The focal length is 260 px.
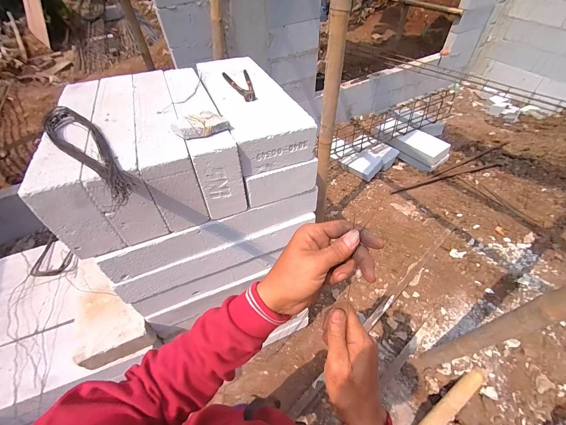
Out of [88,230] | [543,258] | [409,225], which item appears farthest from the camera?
[409,225]

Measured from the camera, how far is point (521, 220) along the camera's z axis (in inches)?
59.47

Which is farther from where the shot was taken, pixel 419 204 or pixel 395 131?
pixel 395 131

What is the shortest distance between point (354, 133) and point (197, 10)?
127.4 centimetres

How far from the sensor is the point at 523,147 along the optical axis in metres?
1.84

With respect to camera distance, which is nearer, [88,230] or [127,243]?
[88,230]

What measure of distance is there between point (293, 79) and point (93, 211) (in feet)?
6.11

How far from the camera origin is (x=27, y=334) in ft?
2.85

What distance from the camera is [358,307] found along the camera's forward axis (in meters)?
1.66

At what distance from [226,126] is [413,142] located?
191.2 cm

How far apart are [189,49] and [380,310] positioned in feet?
6.00

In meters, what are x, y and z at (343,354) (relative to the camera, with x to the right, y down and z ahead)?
(0.069, 0.162, 0.297)

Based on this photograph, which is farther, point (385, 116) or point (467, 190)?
point (385, 116)

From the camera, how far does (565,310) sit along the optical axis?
26.57 inches

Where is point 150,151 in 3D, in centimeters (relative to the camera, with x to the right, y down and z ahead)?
(-27.7, -12.9, 54.7)

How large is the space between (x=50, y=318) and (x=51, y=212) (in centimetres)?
65.5

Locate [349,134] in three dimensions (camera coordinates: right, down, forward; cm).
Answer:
(50.4, -59.1, 198.4)

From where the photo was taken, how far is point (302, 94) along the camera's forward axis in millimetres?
2157

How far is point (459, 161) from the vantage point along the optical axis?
2.01 m

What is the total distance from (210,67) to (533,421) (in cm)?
203.4

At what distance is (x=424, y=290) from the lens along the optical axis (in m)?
1.52

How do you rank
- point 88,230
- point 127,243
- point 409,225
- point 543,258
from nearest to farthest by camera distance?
point 88,230 < point 127,243 < point 543,258 < point 409,225

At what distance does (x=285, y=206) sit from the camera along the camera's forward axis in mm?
748
